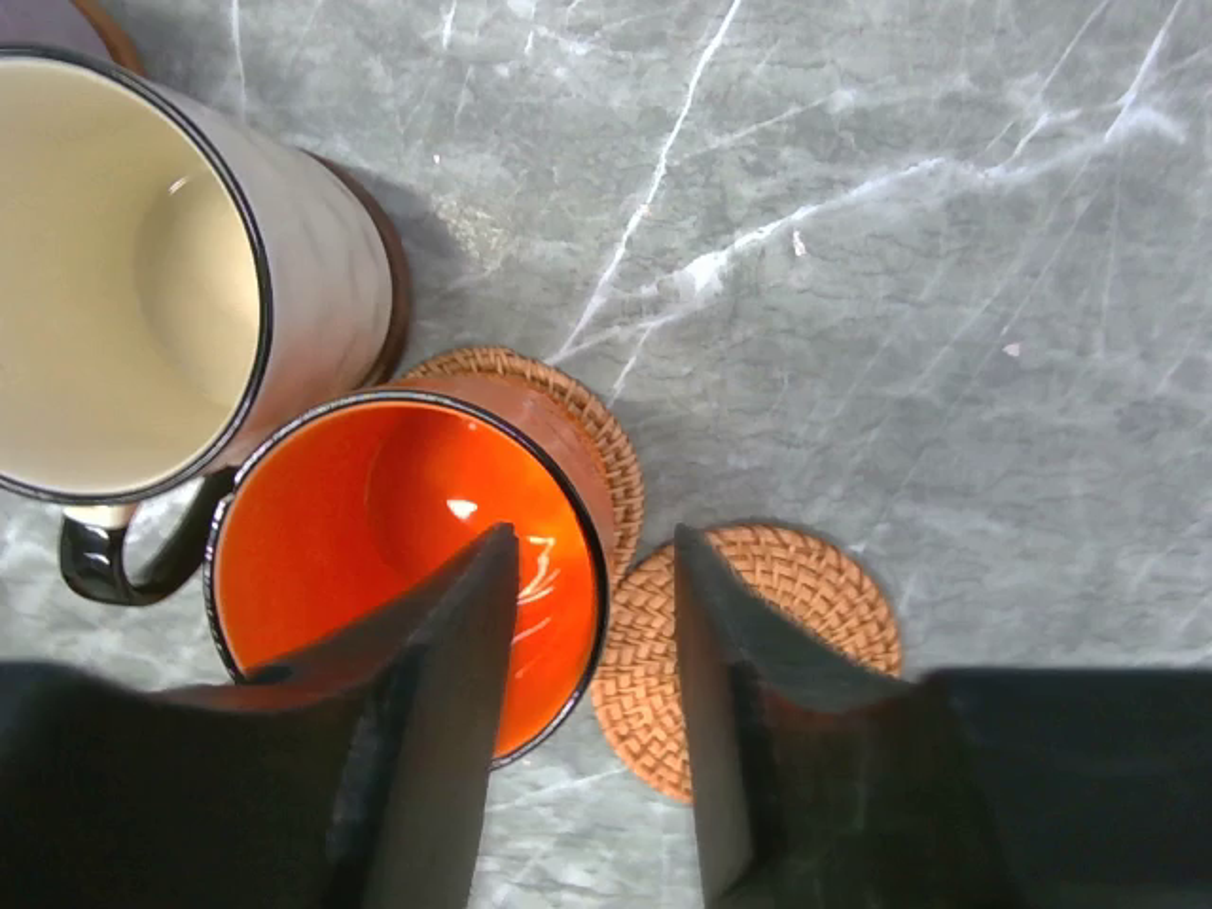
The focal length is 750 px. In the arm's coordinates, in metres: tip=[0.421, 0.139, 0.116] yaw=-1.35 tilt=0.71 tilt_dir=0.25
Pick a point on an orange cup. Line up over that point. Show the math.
Orange cup: at (364, 493)
Going straight down, the gripper lands at: (595, 536)
Gap right in the picture: about -0.075 m
Gap up in the picture: about -0.007 m (measured parallel to the ground, though from here the point appears above the landing spot)
Picture right, in the arm's axes = (cos(yaw), sin(yaw)) = (cos(-1.35), sin(-1.35)) = (0.219, -0.976)
Picture up, in the arm's axes = (-sin(yaw), cos(yaw)) = (0.976, 0.219)
Move = gap right * picture right + gap up * picture up = -0.075 * (0.219, -0.976) + (-0.007) * (0.976, 0.219) = (-0.023, 0.072) m
New position = tip + move = (0.421, 0.139) + (-0.023, 0.072) = (0.398, 0.211) m
Distance to move = sqrt((-0.023)^2 + 0.072^2) = 0.076 m
Lined up before the move (within 0.02 m)? 0.076 >= 0.02, so no
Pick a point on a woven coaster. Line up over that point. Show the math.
Woven coaster: at (805, 576)
Going straight down, the gripper lands at: (595, 536)
Gap right in the picture: about 0.063 m
Gap up in the picture: about -0.039 m
Picture right, in the arm's axes = (cos(yaw), sin(yaw)) = (cos(-1.35), sin(-1.35)) = (0.219, -0.976)
Picture up, in the arm's axes = (-sin(yaw), cos(yaw)) = (0.976, 0.219)
Move = gap right * picture right + gap up * picture up = 0.063 * (0.219, -0.976) + (-0.039) * (0.976, 0.219) = (-0.024, -0.070) m
New position = tip + move = (0.421, 0.139) + (-0.024, -0.070) = (0.397, 0.069) m
Distance to move = sqrt((-0.024)^2 + (-0.070)^2) = 0.074 m
Lined up before the move (within 0.02 m)? 0.074 >= 0.02, so no
